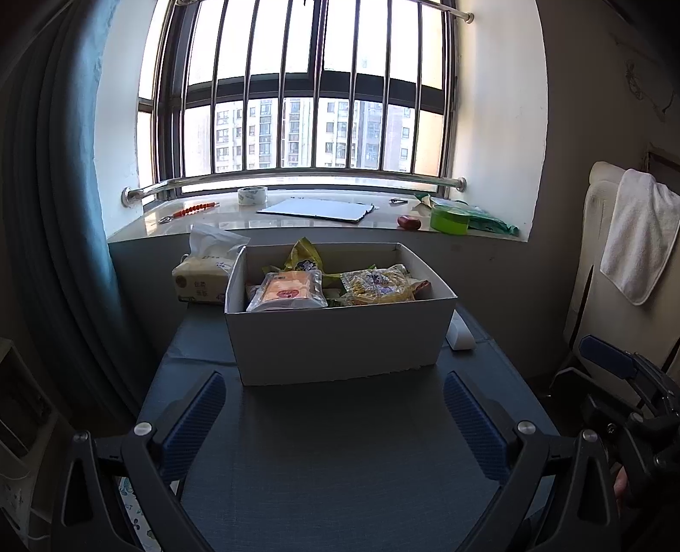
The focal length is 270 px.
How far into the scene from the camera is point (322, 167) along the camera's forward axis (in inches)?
36.26

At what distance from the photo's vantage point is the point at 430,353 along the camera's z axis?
0.353 m

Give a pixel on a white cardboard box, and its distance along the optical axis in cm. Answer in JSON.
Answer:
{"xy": [337, 337], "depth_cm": 30.1}

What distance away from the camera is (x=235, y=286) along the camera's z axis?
350 millimetres

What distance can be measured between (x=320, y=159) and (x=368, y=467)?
945 mm

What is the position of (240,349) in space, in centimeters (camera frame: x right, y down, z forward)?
(-11.7, 8.4, 28.6)

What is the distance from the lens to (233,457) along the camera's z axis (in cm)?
21.8

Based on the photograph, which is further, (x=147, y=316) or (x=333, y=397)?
(x=147, y=316)

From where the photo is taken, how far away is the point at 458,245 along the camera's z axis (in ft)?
2.043

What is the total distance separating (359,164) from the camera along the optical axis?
0.941m

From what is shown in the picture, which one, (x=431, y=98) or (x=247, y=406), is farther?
(x=431, y=98)

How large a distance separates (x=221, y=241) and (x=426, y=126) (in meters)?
0.923

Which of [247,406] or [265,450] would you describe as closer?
[265,450]

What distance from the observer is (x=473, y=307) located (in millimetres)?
723

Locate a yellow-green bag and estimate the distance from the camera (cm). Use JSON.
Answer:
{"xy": [305, 258], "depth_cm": 43.7}

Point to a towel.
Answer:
(638, 238)

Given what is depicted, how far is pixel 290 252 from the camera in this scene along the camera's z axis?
1.490ft

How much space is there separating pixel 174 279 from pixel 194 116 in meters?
0.748

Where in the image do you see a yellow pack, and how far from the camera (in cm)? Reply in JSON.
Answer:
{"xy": [378, 286], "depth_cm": 36.6}

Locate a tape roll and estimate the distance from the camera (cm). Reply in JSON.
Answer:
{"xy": [251, 195], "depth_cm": 75.7}

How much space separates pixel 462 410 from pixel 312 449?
0.723 feet

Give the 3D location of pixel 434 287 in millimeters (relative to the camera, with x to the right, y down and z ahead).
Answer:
(142, 16, 381)

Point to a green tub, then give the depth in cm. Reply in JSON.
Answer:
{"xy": [449, 219], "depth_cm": 58.6}
